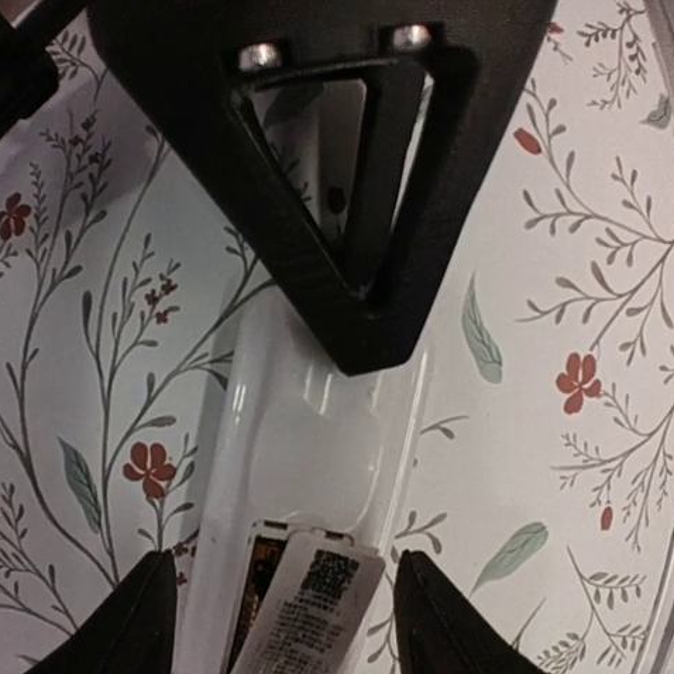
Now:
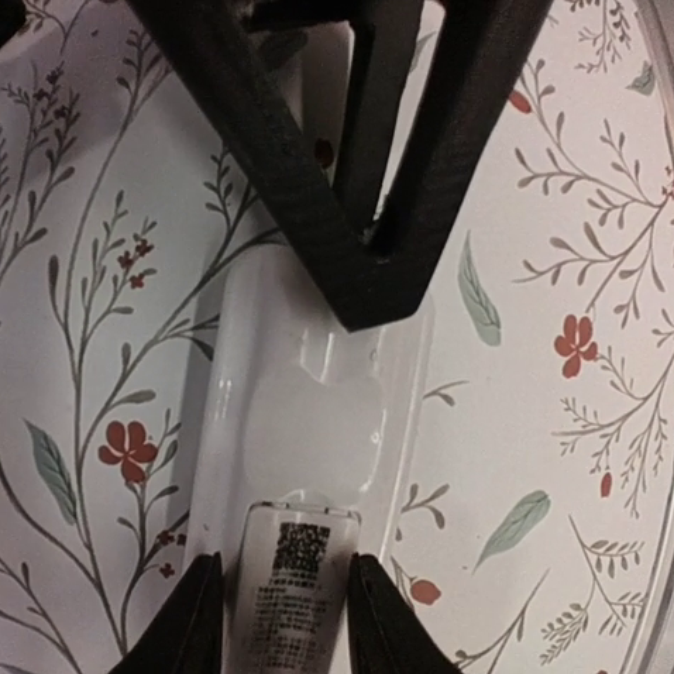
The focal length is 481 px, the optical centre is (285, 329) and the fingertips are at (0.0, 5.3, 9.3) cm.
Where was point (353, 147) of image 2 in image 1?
[359, 201]
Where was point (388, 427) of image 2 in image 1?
[384, 459]
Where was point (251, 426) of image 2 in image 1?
[256, 453]
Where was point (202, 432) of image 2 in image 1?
[214, 456]
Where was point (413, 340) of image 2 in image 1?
[411, 379]
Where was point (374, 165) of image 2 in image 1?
[381, 217]
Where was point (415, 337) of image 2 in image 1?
[413, 376]
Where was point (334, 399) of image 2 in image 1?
[334, 432]
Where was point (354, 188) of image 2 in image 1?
[362, 236]
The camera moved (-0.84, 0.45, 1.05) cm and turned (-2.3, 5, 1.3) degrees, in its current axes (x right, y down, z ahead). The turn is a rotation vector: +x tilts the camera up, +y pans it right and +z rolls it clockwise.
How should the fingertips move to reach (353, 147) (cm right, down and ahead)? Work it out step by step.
Same point in image 1: (359, 201)
Lens distortion: small
Corrected for the turn = (359, 201) rotated by (2.3, -5, -1.3) degrees = (314, 180)
Shift in x = 314 − 353 = -39 px
Pixels from centre = 314 − 285 = 29 px
Depth = (focal length × move right − pixels from centre × move ahead) ÷ shift = (481 × (-0.84) − 29 × 1.05) ÷ (-39) = (-404.04 − 30.45) ÷ (-39) = -434.49 ÷ (-39) = 11.1 cm
Right of the camera ≈ 1.7 cm
Down from the camera ≈ -4.4 cm
From the fingertips = (right, down, depth) − fingertips = (1.7, -4.4, 11.1) − (0.0, 5.3, 9.3) = (1.7, -9.7, 1.8) cm
Would closing now pinch that exact spot? no
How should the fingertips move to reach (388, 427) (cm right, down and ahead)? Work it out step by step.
Same point in image 1: (384, 459)
Lens distortion: small
Corrected for the turn = (384, 459) rotated by (2.3, -5, -1.3) degrees = (343, 435)
Shift in x = 343 − 388 = -45 px
Pixels from centre = 343 − 285 = 58 px
Depth = (focal length × move right − pixels from centre × move ahead) ÷ shift = (481 × (-0.84) − 58 × 1.05) ÷ (-45) = (-404.04 − 60.9) ÷ (-45) = -464.94 ÷ (-45) = 10.3 cm
Right of the camera = (x − centre x) × depth ÷ focal length = (388 − 285) × 10.3 ÷ 481 = 2.2 cm
Down from the camera = (y − centre y) × depth ÷ focal length = (427 − 329) × 10.3 ÷ 481 = 2.1 cm
From the fingertips = (right, down, depth) − fingertips = (2.2, 2.1, 10.3) − (0.0, 5.3, 9.3) = (2.2, -3.2, 1.0) cm
Would closing now pinch that exact spot? no
